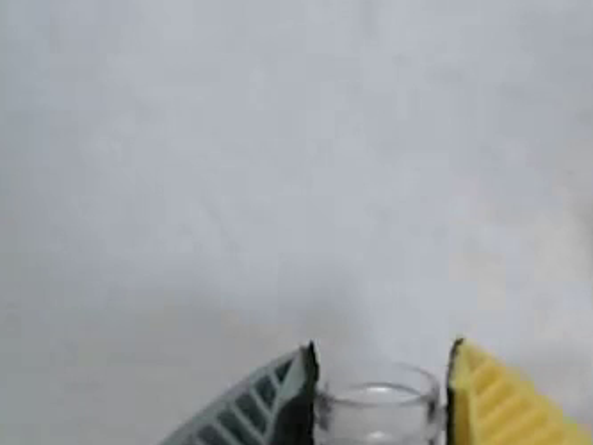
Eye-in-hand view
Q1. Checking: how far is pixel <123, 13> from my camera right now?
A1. Looks like 16.6 cm.

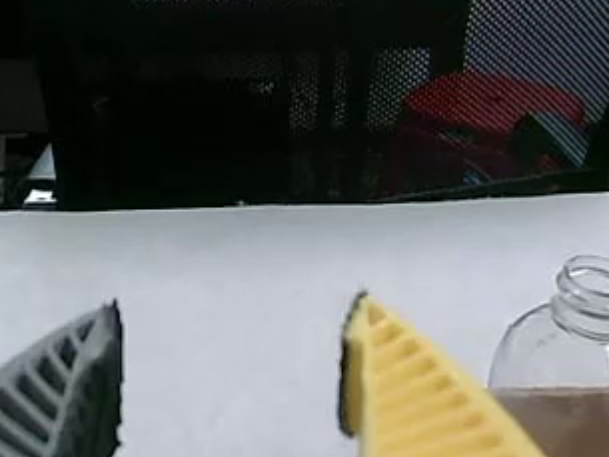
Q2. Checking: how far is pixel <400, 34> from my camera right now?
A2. Looks like 58.9 cm.

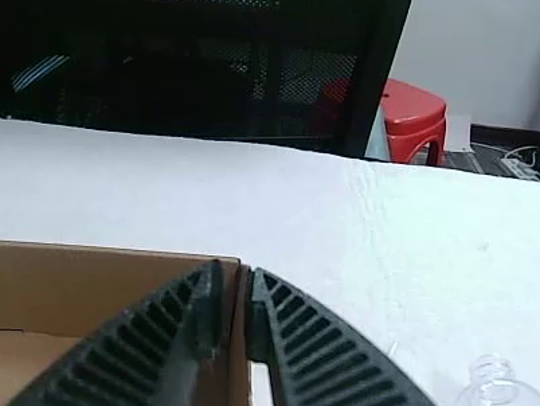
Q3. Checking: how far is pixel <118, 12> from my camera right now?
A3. Looks like 55.4 cm.

